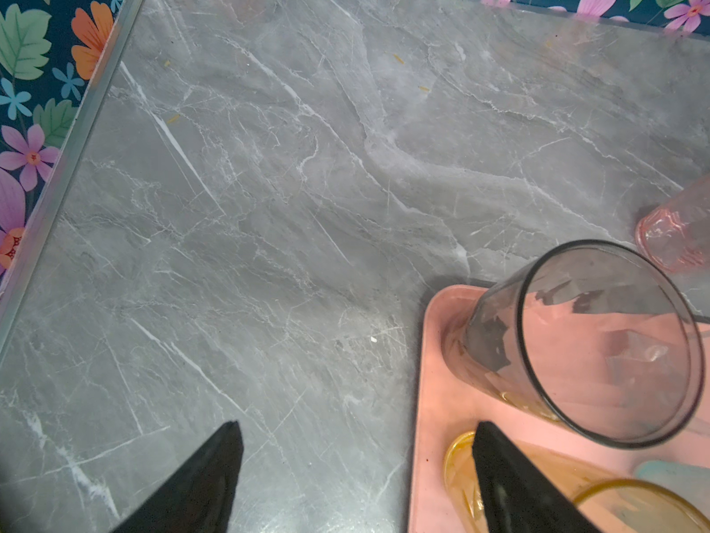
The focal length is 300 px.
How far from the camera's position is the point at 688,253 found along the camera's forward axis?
26.2cm

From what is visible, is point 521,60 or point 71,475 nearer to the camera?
point 71,475

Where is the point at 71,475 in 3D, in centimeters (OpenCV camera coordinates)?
(-21.4, 14.8, 22.9)

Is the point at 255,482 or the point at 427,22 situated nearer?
the point at 255,482

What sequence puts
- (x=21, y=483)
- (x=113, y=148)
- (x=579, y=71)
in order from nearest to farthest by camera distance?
(x=21, y=483) < (x=113, y=148) < (x=579, y=71)

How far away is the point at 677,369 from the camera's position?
0.129 m

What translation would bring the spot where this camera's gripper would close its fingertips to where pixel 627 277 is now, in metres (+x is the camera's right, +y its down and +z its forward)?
(0.130, -0.047, 0.047)

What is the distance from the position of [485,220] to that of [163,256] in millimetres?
307

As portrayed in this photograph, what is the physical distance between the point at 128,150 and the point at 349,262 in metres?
0.242

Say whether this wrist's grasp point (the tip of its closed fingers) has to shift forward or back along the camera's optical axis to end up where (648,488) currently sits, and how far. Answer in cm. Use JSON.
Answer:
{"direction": "forward", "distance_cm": 1.9}

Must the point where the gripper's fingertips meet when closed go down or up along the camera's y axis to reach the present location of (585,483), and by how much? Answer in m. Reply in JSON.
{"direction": "down", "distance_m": 0.029}

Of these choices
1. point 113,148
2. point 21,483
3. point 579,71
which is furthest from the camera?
point 579,71

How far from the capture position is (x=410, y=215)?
11.62 inches

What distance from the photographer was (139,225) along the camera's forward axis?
0.925ft

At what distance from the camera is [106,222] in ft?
0.923

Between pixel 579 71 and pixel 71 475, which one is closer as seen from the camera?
pixel 71 475

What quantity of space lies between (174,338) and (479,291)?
0.268 metres

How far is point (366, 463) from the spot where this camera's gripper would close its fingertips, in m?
0.173

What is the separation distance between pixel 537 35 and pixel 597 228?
0.784 feet

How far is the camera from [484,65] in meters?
0.347

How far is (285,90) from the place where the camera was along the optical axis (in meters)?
0.327

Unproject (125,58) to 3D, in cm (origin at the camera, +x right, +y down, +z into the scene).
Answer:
(-24.6, -20.9, 32.9)

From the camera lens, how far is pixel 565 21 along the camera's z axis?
1.218 ft

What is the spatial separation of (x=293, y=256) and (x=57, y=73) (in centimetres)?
34.1

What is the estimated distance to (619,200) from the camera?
30.9 centimetres

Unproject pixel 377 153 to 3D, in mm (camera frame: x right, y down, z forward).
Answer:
(23, -110, 312)

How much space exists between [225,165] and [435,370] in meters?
0.271
